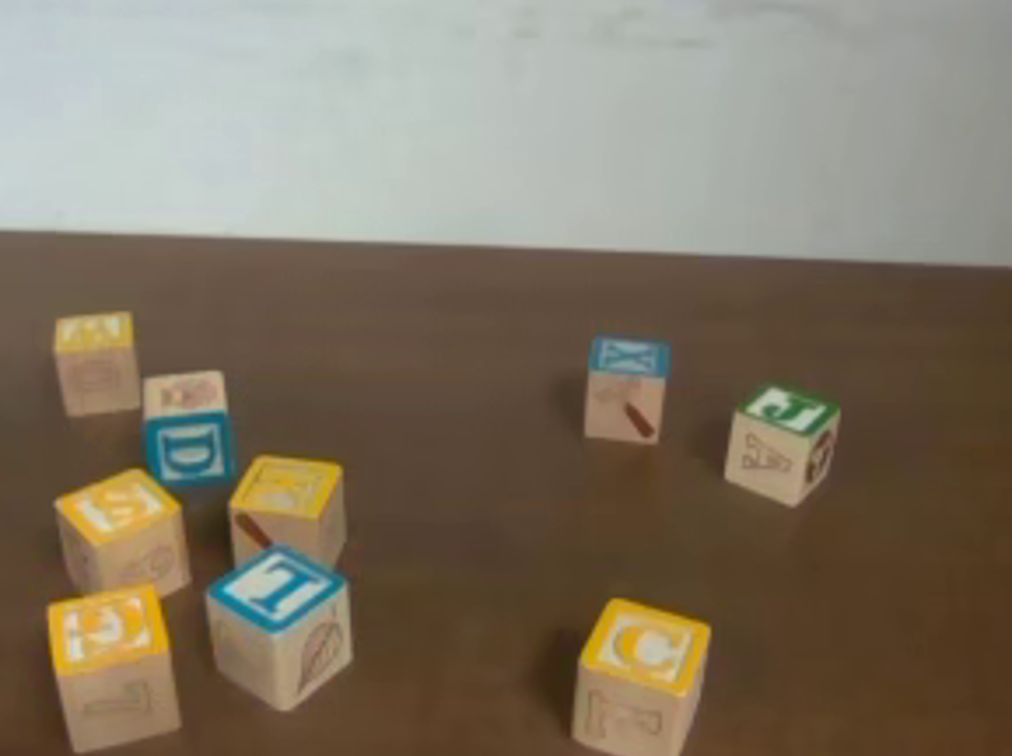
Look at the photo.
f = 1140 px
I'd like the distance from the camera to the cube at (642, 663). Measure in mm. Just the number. 305
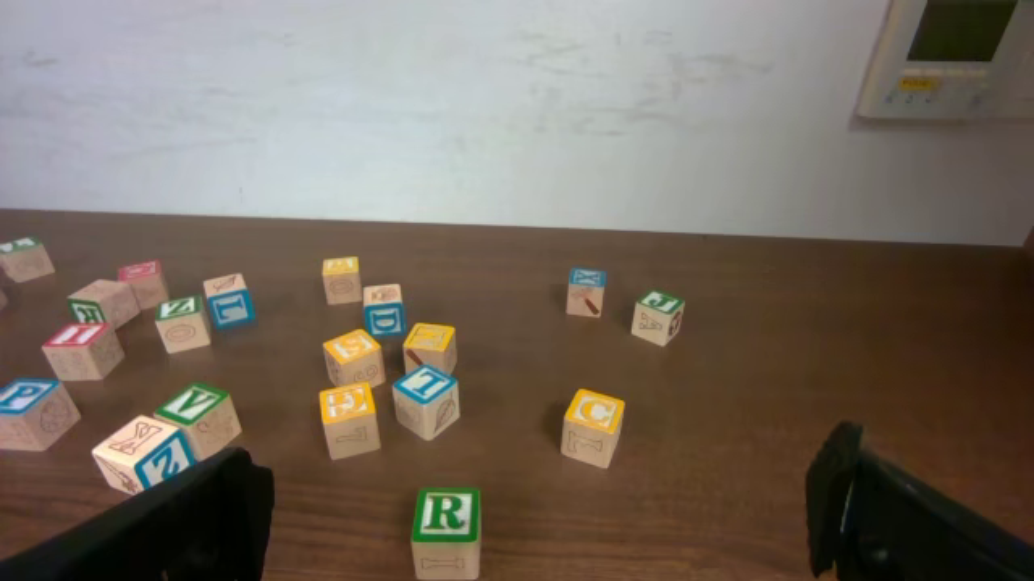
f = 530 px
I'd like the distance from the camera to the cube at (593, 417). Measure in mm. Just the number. 307
